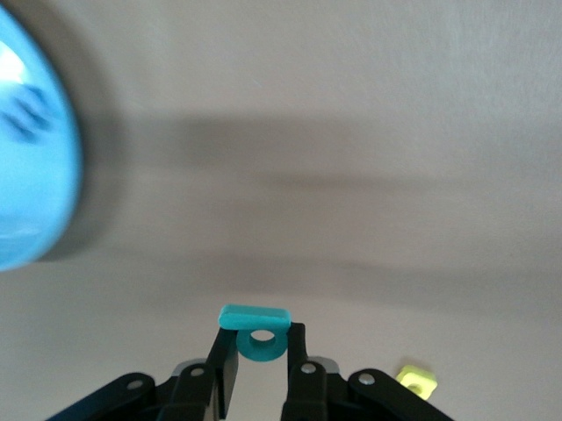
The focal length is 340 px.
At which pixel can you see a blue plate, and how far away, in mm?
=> <31, 175>, 229 mm
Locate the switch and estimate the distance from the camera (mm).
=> I don't see any switch in this image.
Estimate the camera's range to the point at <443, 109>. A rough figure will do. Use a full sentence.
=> The distance from the camera to the point at <443, 109> is 182 mm.
